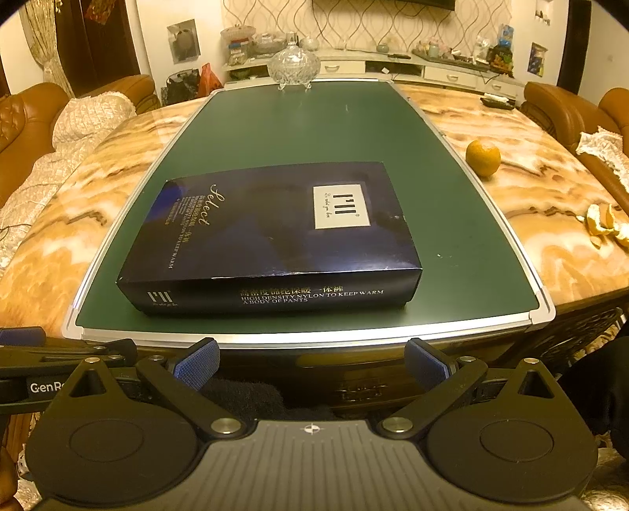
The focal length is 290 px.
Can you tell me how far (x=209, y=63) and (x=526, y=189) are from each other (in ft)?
7.429

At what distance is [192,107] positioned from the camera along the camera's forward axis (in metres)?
0.753

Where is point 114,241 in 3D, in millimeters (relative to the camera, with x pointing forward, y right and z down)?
(357, -287, -42)

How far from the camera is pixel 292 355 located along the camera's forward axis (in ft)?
0.834

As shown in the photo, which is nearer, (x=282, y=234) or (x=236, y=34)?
(x=282, y=234)

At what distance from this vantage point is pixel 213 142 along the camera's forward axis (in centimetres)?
52.4

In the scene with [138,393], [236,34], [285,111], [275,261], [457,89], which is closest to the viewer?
[138,393]

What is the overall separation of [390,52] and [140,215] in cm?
230.4

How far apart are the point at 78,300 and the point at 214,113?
571mm

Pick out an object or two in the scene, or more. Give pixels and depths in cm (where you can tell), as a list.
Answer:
- board [299, 130]: 52.8 cm
- remote [399, 56]: 165.8 cm
- glass bowl [293, 65]
- orange [482, 158]: 40.0 cm

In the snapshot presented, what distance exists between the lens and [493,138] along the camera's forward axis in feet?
1.812

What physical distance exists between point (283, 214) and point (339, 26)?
2335 millimetres

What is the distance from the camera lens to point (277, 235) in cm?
25.4

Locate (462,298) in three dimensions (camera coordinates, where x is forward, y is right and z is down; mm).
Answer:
(272, 155, 29)

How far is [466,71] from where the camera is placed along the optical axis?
1623 mm

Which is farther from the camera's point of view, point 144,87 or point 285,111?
point 144,87

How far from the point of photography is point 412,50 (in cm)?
179.7

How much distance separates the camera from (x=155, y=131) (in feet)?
2.141
